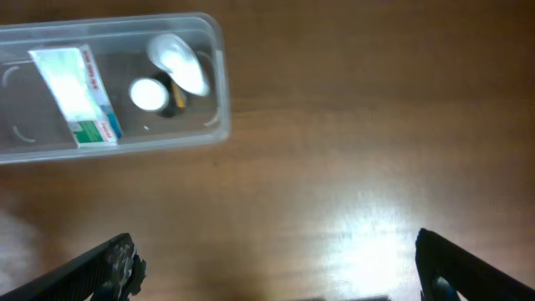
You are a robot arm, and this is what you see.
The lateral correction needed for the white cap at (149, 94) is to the left.
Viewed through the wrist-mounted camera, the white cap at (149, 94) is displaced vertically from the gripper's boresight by one centimetre up.
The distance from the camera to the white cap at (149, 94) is twenty-six centimetres.
